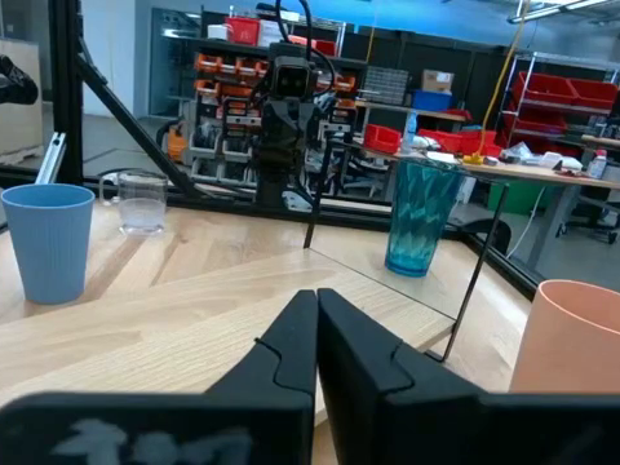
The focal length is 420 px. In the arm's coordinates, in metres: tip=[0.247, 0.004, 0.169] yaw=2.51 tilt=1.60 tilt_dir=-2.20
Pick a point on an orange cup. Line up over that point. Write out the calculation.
Orange cup: at (602, 341)
Where the gripper would land: below the picture
Gap right in the picture ≈ 0.184 m
Gap up in the picture ≈ 0.106 m
Picture right, in the arm's axes = (cos(yaw), sin(yaw)) = (cos(2.51), sin(2.51)) = (-0.807, 0.590)
Picture up, in the arm's axes = (-sin(yaw), cos(yaw)) = (-0.590, -0.807)
Move = gap right × picture right + gap up × picture up = 0.184 × (-0.807, 0.590) + 0.106 × (-0.590, -0.807) = (-0.211, 0.023) m
Goal = tip + move = (0.247, 0.004) + (-0.211, 0.023) = (0.036, 0.027) m
Length of the move = √((-0.211)² + 0.023²) = 0.212 m
Lined up before the move (within 0.02 m)? 0.212 ≥ 0.02, so no
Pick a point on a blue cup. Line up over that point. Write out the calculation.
Blue cup: at (48, 208)
Where the gripper would land: below the picture
Gap right in the picture ≈ -0.204 m
Gap up in the picture ≈ 0.260 m
Picture right, in the arm's axes = (cos(yaw), sin(yaw)) = (cos(2.51), sin(2.51)) = (-0.807, 0.590)
Picture up, in the arm's axes = (-sin(yaw), cos(yaw)) = (-0.590, -0.807)
Move = gap right × picture right + gap up × picture up = -0.204 × (-0.807, 0.590) + 0.260 × (-0.590, -0.807) = (0.011, -0.330) m
Goal = tip + move = (0.247, 0.004) + (0.011, -0.330) = (0.258, -0.326) m
Length of the move = √(0.011² + (-0.330)²) = 0.330 m
Lined up before the move (within 0.02 m)? 0.330 ≥ 0.02, so no
